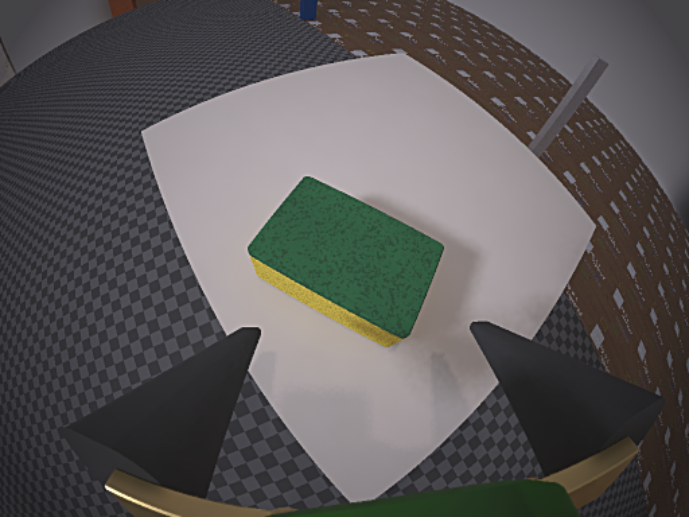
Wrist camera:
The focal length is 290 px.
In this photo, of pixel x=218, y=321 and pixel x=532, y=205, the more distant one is pixel x=532, y=205.
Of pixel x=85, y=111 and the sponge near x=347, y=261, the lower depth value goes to the sponge near x=347, y=261.
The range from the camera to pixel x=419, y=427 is 147 mm.
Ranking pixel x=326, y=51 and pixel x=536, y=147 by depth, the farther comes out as pixel x=536, y=147.
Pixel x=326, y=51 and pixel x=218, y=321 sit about 369 mm from each other.
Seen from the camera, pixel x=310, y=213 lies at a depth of 158 mm.
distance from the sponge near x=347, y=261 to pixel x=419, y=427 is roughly 108 mm
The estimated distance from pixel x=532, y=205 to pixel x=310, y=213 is 226 mm.
